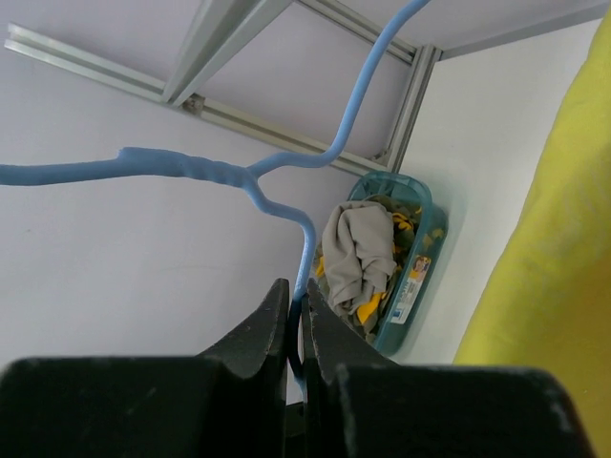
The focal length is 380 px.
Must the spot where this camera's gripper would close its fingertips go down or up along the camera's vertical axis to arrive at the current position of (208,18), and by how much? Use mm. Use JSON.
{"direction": "up", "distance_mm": 144}

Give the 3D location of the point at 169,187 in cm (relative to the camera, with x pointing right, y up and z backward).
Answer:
(-25.5, 8.4, -70.1)

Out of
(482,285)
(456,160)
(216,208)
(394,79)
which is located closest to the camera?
(482,285)

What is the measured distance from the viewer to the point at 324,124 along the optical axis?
80.4 cm

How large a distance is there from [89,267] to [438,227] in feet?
2.068

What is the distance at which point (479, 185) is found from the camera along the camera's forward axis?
61.9 centimetres

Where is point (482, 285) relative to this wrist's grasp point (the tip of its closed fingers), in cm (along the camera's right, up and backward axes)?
(27.5, -6.2, -42.1)

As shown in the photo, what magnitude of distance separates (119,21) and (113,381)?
0.729 m

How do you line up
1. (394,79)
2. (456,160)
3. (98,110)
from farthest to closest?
(394,79) > (456,160) > (98,110)

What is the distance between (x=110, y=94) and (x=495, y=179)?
649 mm

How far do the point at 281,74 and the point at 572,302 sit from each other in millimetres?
685

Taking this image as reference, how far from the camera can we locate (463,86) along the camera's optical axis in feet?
2.312

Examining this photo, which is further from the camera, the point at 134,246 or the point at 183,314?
the point at 183,314

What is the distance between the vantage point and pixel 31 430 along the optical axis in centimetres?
3.0

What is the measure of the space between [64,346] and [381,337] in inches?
22.84

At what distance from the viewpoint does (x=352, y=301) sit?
65.1cm

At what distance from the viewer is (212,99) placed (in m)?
0.655

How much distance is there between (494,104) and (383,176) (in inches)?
8.88

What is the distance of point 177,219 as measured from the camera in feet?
2.364

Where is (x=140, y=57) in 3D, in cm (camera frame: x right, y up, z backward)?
(-27.8, 29.5, -62.6)

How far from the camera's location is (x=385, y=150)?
85.1 cm

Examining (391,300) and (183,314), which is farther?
(183,314)

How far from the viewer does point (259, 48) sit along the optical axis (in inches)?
28.10

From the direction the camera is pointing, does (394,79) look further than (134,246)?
Yes

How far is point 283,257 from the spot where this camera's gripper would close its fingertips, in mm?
679

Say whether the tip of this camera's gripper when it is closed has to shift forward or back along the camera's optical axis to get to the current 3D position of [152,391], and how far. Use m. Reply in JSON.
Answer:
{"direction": "back", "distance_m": 0.117}

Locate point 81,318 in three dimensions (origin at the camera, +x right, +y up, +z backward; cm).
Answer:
(-41.7, -16.0, -69.0)
